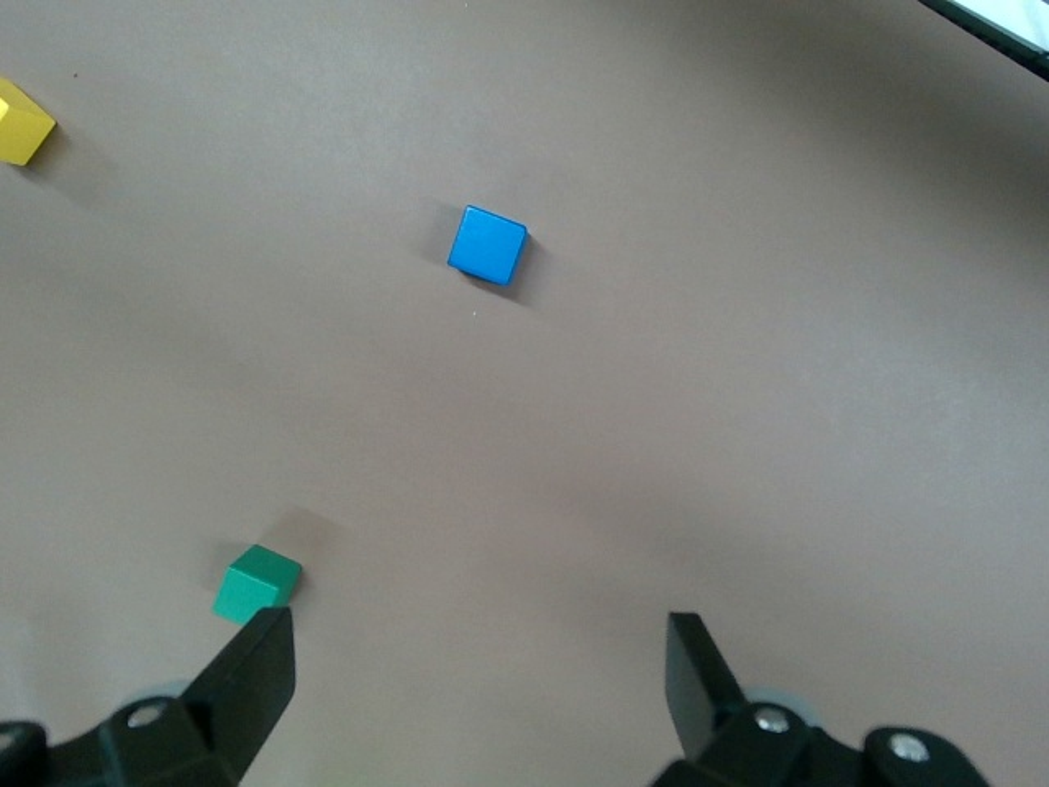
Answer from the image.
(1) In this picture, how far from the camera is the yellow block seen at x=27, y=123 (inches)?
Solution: 20.2 inches
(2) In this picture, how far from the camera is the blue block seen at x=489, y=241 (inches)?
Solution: 19.4 inches
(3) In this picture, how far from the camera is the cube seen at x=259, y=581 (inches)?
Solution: 21.0 inches
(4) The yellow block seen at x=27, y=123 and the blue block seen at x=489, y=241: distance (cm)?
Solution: 39.2 centimeters
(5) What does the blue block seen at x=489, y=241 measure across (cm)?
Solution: 5.1 centimeters
